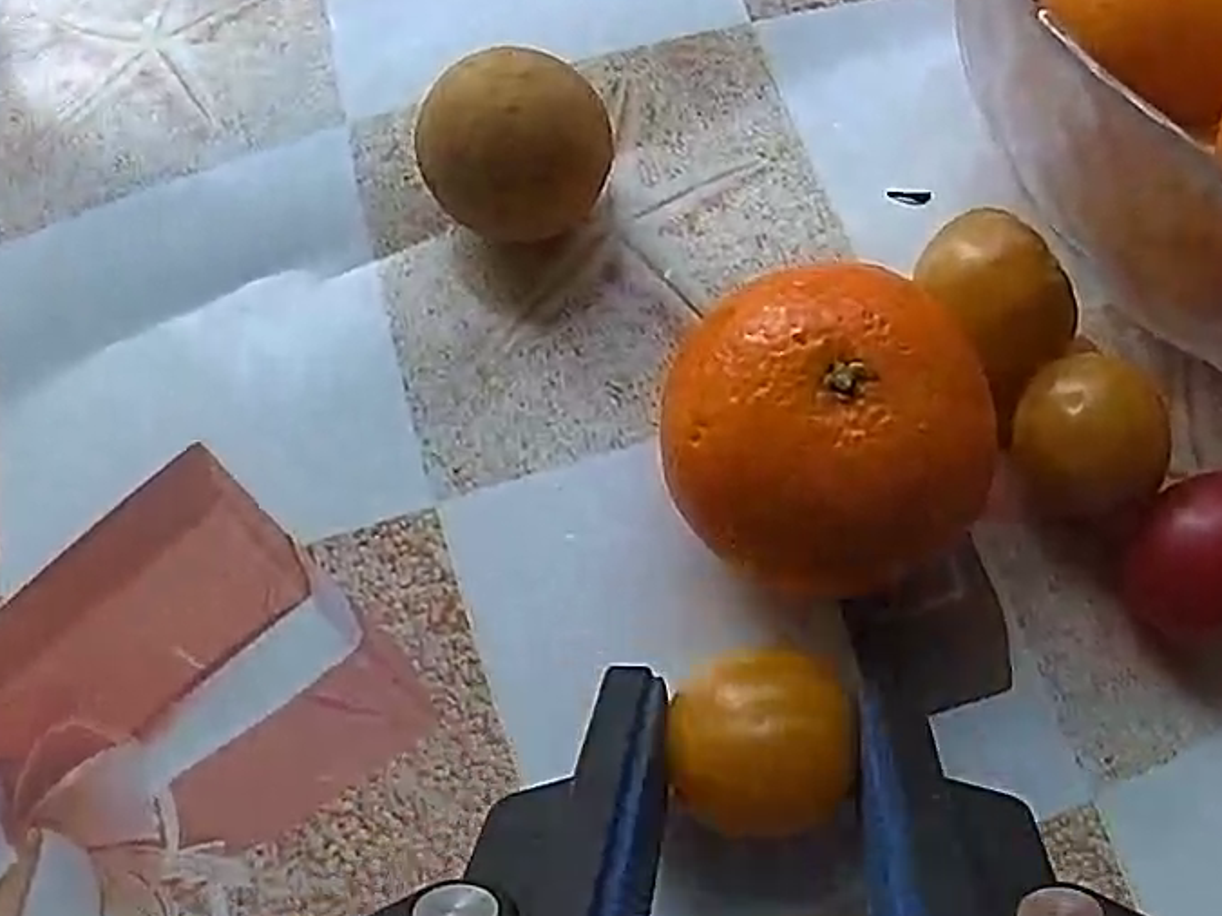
If the arm is centered on the brown round fruit at (511, 143) and needs to be centered on the red tomato at (1217, 556), does it move right or left in the camera view? -> right
Rejecting the object shown higher in the frame, which of the brown round fruit at (511, 143) or the red tomato at (1217, 556) would be chosen? -> the red tomato
If the image is cropped to the columns between its left edge and the brown round fruit at (511, 143)'s center, is the red tomato at (1217, 556)'s center inside the crop? -> no
A graduated filter darkens the photo progressively toward its bottom edge. Which of the brown round fruit at (511, 143) or the small yellow tomato at (761, 743) gets darkened more? -> the small yellow tomato
